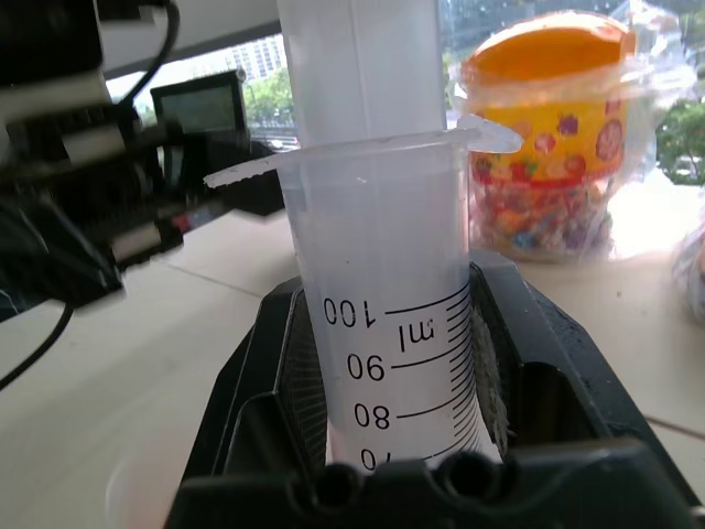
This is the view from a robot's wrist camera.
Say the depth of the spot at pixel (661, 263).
roughly 0.402 meters

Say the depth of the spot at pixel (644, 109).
roughly 0.384 meters

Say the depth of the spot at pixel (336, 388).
roughly 0.083 meters

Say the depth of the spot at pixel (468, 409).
roughly 0.086 meters

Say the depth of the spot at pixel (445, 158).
roughly 0.072 meters

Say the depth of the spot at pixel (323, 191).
roughly 0.073 meters

